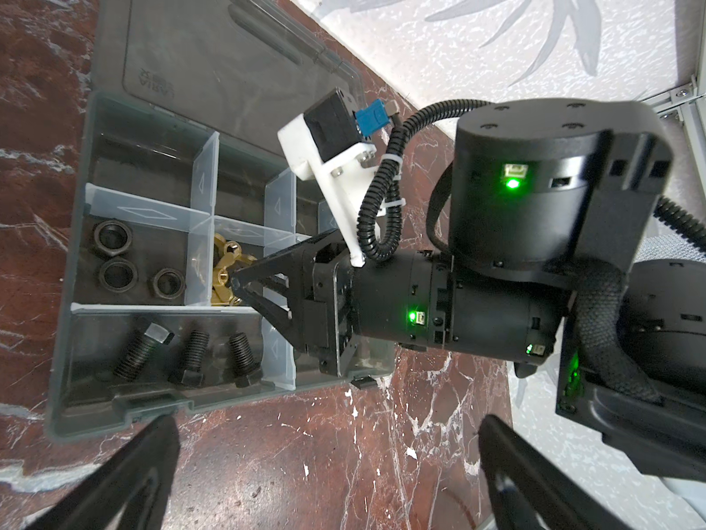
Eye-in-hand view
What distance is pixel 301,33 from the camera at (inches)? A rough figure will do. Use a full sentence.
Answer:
From the lens, pixel 301,33 is about 15 in away.
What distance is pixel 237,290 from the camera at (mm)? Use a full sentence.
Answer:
The distance between the lens and pixel 237,290 is 216 mm.
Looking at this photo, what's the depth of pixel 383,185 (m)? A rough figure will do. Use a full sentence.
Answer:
Along the camera's viewing axis, pixel 383,185 is 0.14 m out.
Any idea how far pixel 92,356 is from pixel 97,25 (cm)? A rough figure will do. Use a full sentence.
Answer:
The distance separating pixel 92,356 and pixel 97,25 is roughly 24 cm.
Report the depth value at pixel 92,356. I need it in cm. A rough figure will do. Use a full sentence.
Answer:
The distance between the lens and pixel 92,356 is 19 cm.
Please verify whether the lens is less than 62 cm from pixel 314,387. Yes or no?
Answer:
yes
